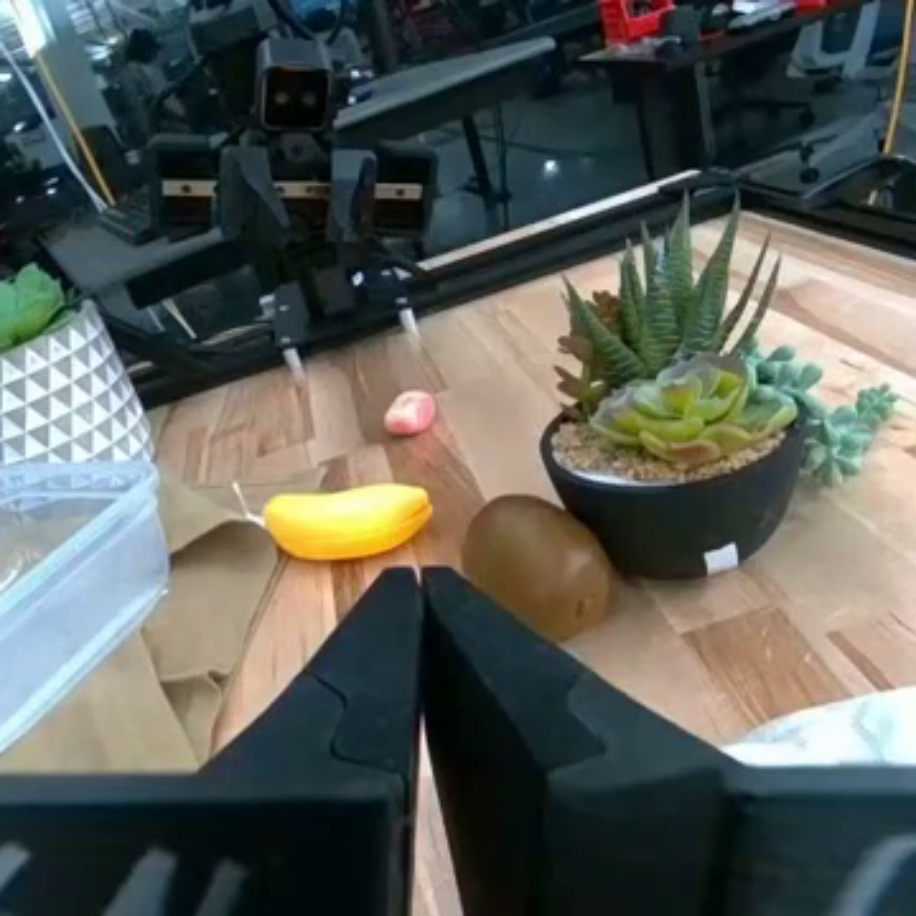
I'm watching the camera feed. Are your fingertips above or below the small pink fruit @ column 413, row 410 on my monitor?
In the picture, the fingertips are below the small pink fruit @ column 413, row 410.

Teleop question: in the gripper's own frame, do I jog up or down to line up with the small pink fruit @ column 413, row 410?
It's down in the gripper's frame.

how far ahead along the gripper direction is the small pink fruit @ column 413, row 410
The small pink fruit @ column 413, row 410: 16.1 inches.

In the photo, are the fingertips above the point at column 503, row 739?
Yes.

